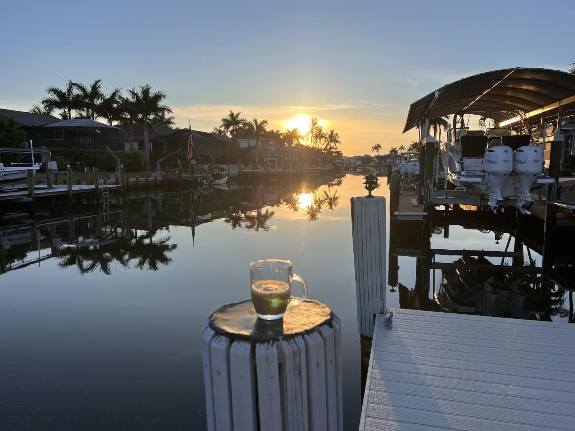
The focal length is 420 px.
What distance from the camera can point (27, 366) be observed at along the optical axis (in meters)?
5.84

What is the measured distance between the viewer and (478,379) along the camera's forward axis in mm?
3934

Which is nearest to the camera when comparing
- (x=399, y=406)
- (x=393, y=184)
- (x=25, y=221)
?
(x=399, y=406)

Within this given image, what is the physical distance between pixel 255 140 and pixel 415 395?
7461 cm

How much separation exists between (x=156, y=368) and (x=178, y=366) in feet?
0.99

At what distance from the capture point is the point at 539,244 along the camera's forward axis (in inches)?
524

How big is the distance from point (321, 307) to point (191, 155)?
34772mm

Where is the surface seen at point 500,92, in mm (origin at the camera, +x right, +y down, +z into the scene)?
(6819, -3942, 13500)

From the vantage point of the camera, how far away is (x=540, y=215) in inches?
544

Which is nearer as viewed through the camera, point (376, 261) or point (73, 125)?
point (376, 261)

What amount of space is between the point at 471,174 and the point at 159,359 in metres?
10.0

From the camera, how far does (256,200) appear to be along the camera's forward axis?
30906 millimetres

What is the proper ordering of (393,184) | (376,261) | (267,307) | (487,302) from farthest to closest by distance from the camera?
1. (393,184)
2. (487,302)
3. (376,261)
4. (267,307)

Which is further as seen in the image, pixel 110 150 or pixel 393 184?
pixel 110 150

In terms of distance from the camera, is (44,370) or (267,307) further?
(44,370)

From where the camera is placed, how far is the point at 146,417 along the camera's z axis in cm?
473

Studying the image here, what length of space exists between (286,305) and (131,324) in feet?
20.7

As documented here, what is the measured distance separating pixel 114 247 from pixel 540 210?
1422 centimetres

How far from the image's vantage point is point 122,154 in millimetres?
40938

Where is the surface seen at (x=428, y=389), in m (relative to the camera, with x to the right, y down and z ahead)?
(1.26, 1.55, 3.75)

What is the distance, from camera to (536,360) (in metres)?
4.32

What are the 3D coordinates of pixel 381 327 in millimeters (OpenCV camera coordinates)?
(1135, 1349, 5059)

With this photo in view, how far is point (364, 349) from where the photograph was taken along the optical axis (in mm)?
5559
